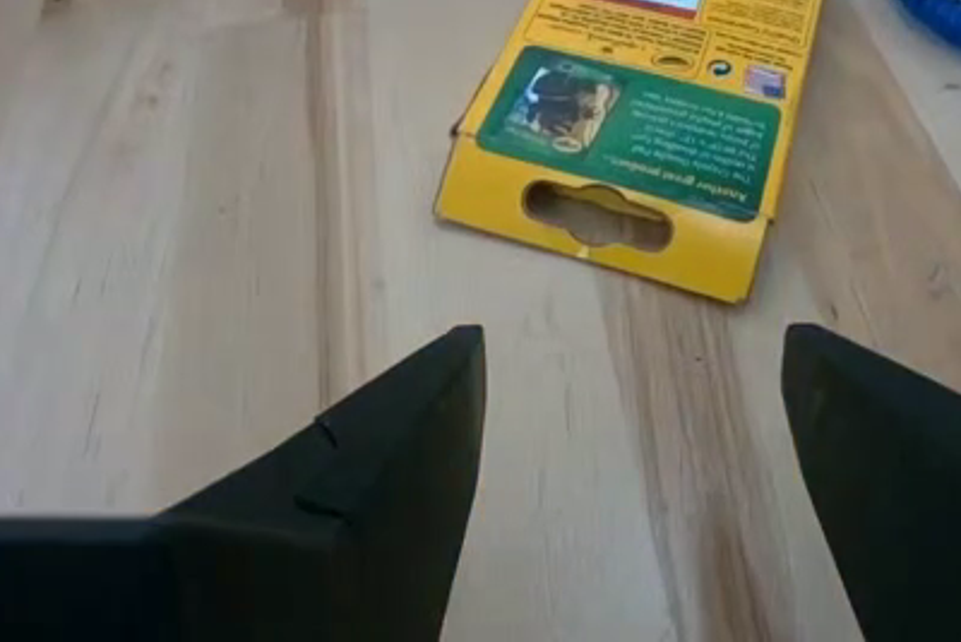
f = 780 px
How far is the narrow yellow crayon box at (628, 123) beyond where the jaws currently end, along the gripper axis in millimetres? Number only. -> 73
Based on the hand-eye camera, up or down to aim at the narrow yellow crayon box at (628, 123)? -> up
